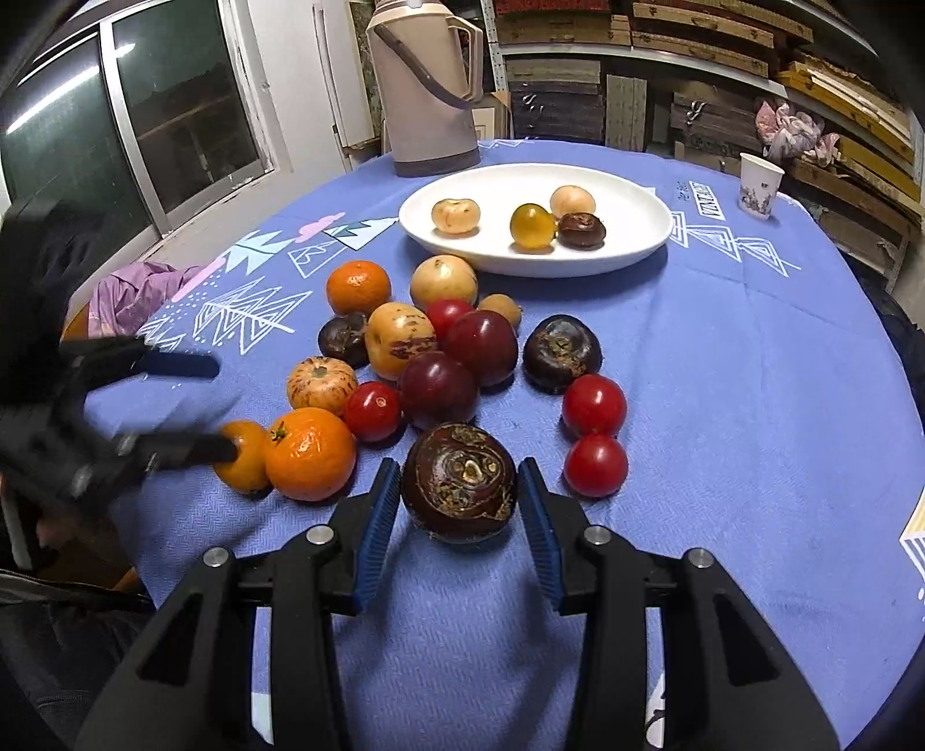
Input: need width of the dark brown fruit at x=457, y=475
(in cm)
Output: Around 3.8cm.
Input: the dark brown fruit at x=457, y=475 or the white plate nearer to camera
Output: The dark brown fruit.
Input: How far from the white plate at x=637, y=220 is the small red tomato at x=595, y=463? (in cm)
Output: Around 27.7cm.
